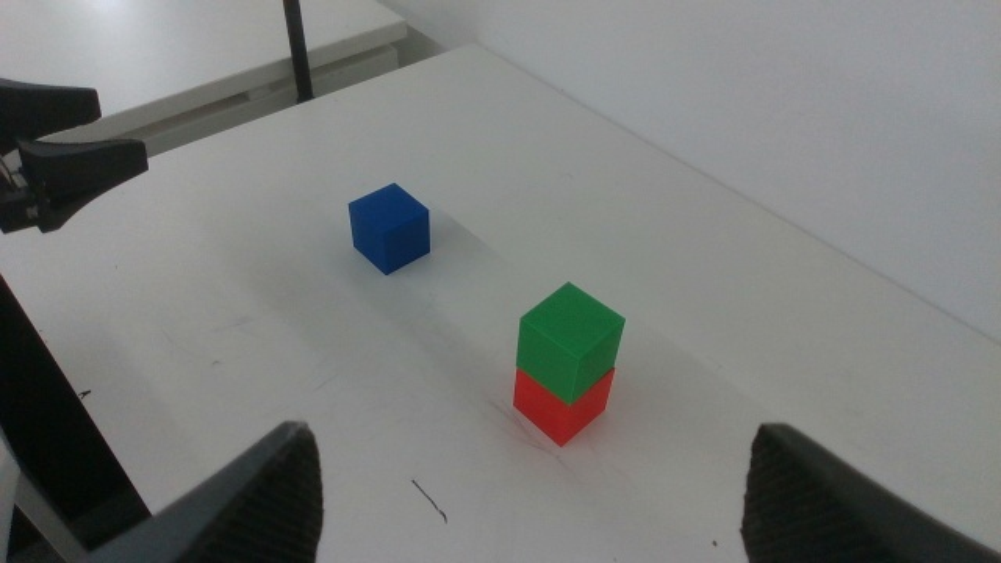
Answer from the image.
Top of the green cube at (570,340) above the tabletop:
108 mm
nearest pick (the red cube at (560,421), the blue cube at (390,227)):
the red cube
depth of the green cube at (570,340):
451 mm
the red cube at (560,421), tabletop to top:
48 mm
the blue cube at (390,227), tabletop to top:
55 mm
